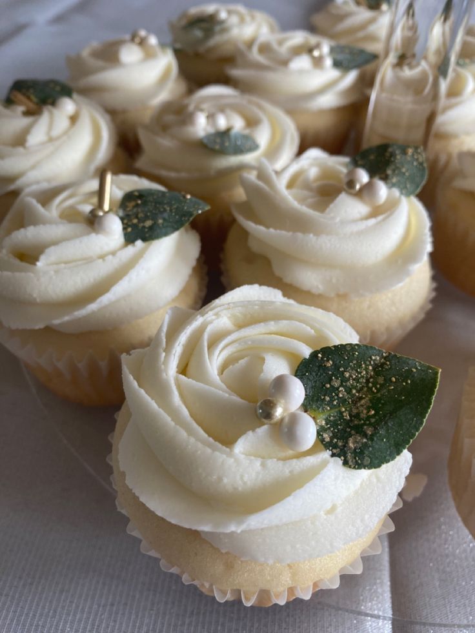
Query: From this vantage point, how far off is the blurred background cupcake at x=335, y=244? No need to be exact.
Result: 25 centimeters
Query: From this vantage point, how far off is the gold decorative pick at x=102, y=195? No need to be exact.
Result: 25 centimeters
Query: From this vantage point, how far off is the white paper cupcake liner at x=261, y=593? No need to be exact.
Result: 21 centimeters
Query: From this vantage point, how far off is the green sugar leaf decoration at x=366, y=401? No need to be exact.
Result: 20 centimeters
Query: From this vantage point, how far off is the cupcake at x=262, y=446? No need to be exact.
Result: 19 centimeters
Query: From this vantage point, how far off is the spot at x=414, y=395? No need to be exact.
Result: 20 centimeters
